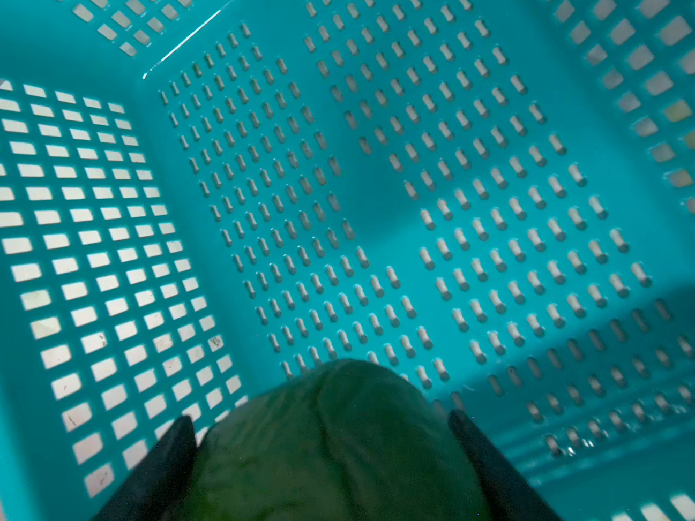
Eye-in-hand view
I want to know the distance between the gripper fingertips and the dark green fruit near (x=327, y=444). about 2.8 centimeters
